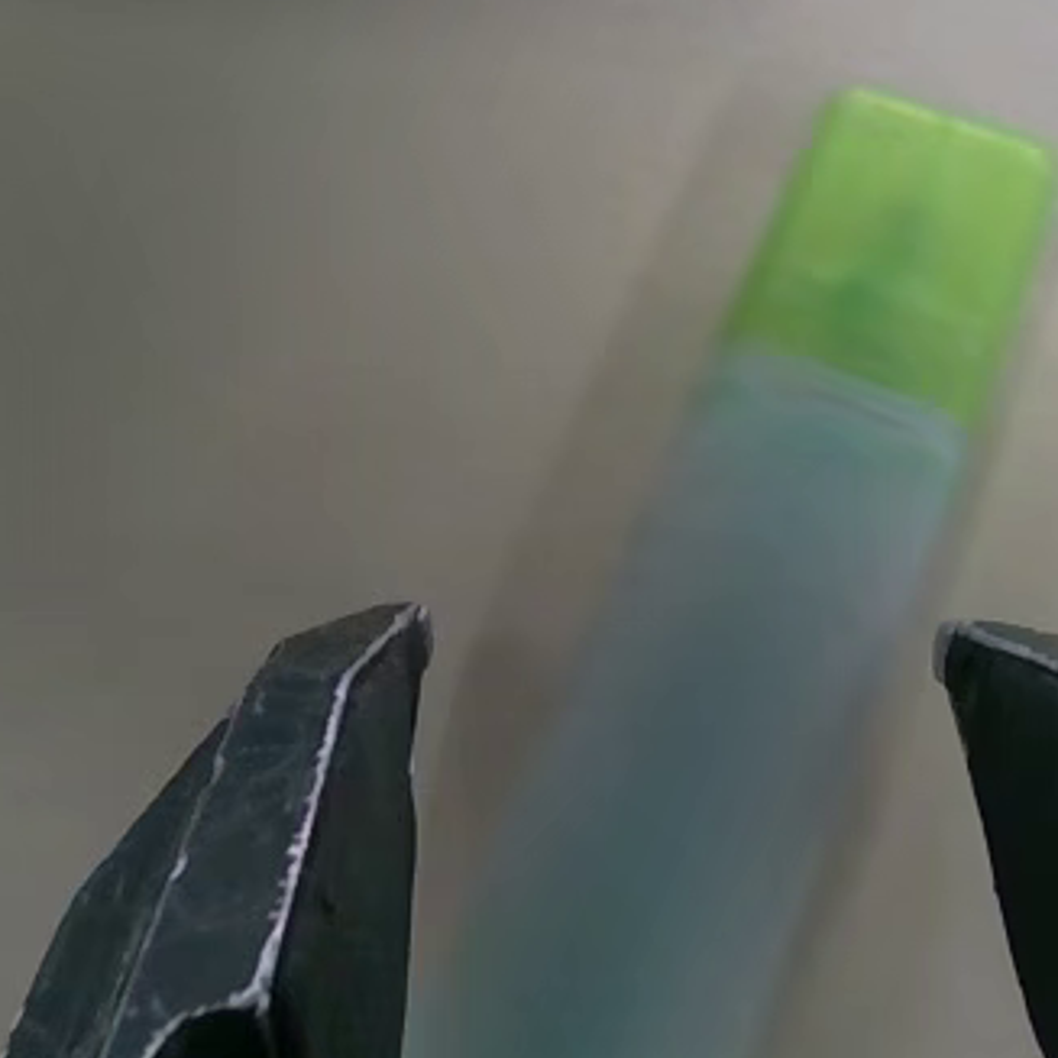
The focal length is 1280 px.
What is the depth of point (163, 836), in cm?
6.6
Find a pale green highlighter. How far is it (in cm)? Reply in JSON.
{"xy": [580, 1046], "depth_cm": 9.6}
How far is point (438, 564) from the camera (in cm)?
12.1
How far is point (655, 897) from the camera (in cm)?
10.1
